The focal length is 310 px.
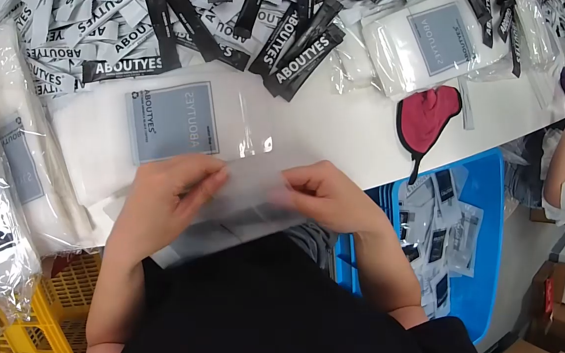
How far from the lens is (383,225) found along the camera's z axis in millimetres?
313

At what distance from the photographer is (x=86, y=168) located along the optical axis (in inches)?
11.85

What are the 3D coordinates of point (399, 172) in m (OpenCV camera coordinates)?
(0.177, -0.004, 0.438)

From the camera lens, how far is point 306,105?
0.39 m

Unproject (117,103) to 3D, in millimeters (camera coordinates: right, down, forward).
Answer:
(-191, -84, 308)

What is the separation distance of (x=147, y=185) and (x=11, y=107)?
0.21m

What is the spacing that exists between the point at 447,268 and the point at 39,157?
109.3 cm

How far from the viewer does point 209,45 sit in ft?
1.10

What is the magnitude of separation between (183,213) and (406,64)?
0.33m

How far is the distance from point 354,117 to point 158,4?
29.1 centimetres

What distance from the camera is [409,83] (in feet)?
1.22

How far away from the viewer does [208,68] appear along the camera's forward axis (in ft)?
1.13

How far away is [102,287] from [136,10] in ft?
0.98

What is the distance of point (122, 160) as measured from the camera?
0.32 meters

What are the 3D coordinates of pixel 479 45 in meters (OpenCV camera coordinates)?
(0.303, -0.183, 0.351)

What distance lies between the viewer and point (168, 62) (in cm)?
32.7

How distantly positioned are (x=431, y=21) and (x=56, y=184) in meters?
0.52

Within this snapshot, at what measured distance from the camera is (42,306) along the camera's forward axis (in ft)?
1.18
